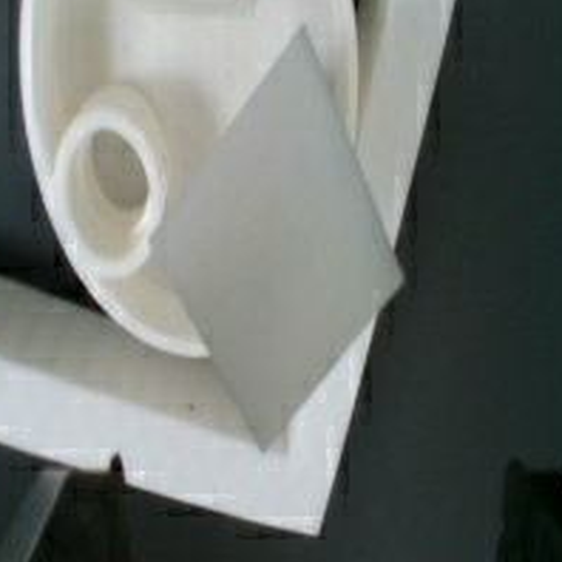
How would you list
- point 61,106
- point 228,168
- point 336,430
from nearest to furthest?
point 228,168 < point 61,106 < point 336,430

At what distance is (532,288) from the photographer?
201mm

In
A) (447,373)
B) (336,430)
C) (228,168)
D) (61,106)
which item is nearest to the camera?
(228,168)

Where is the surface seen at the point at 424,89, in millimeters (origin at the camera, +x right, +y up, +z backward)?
(46, 34, -142)

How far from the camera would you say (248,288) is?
86 millimetres

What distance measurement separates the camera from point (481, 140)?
0.597 feet

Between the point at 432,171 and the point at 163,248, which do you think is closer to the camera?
the point at 163,248

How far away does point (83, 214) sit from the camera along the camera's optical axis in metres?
0.157

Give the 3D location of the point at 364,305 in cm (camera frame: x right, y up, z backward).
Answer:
(1.7, -0.3, -8.9)

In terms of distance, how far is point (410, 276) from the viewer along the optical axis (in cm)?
19.5

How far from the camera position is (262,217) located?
0.273 feet

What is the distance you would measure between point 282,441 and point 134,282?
0.066 meters

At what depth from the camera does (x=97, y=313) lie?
0.187m

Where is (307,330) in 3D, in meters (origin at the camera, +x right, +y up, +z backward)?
(0.005, -0.006, -0.089)

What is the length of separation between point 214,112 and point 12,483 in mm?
134

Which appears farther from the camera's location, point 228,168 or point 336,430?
point 336,430

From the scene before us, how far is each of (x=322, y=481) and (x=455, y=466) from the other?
8.2 centimetres

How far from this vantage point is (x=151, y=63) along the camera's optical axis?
16.0 centimetres

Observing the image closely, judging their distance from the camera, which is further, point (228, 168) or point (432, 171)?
point (432, 171)

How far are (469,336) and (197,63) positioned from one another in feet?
0.450

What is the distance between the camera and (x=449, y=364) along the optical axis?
208 mm

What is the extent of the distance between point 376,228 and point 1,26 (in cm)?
14.3

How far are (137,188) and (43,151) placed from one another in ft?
0.117
